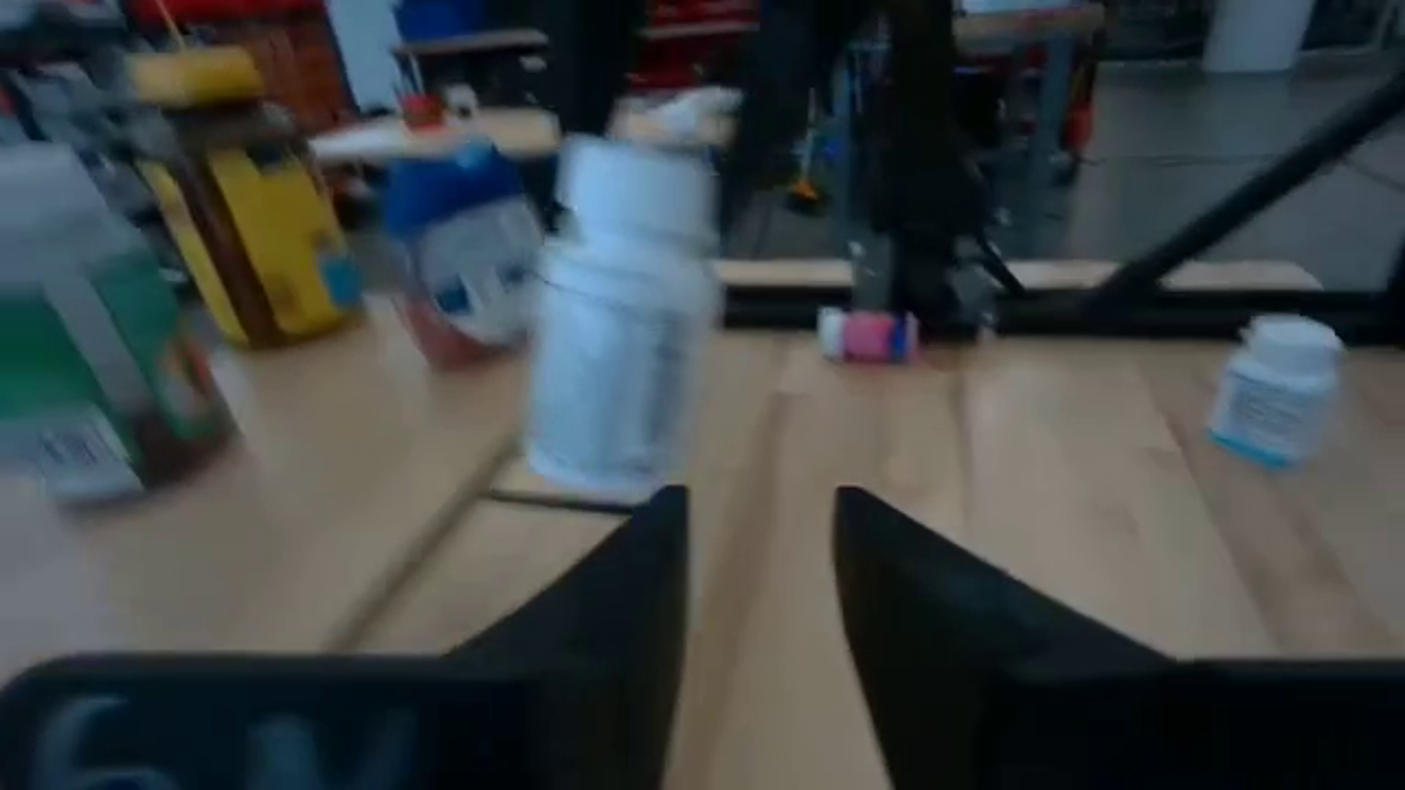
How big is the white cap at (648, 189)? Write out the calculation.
Actual span ≈ 4.3 cm
Edges: (558, 178), (715, 198)
Apparent span = √((715 - 558)² + (198 - 178)²) = 158 px
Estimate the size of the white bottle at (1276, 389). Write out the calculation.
Actual span ≈ 9.1 cm
Edges: (1253, 460), (1301, 317)
Apparent span = √((1301 - 1253)² + (460 - 317)²) = 151 px
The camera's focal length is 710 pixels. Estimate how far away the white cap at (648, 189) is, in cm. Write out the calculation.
Depth = focal length × actual span / apparent span = 710 × 4.3 / 158 = 19.3 cm
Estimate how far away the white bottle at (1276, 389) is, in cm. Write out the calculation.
Depth = focal length × actual span / apparent span = 710 × 9.1 / 151 = 42.8 cm
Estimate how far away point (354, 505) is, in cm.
24.1
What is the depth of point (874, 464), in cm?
48.1
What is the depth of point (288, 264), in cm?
34.5
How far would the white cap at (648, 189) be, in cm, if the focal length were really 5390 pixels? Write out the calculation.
Depth = focal length × actual span / apparent span = 5390 × 4.3 / 158 = 146.7 cm
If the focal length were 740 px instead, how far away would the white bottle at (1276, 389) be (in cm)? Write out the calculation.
Depth = focal length × actual span / apparent span = 740 × 9.1 / 151 = 44.6 cm
